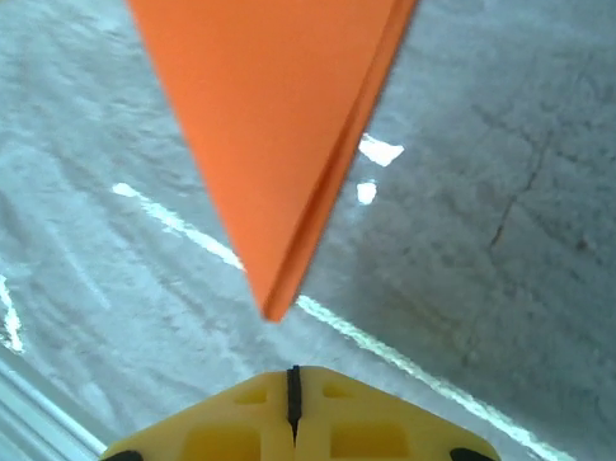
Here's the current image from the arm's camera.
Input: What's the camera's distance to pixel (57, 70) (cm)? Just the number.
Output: 11.0
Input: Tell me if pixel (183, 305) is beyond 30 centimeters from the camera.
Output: no
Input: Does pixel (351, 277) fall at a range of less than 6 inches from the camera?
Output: yes
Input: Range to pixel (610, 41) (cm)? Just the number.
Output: 6.0
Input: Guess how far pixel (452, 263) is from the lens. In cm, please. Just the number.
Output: 8.5
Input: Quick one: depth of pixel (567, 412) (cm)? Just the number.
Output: 8.8
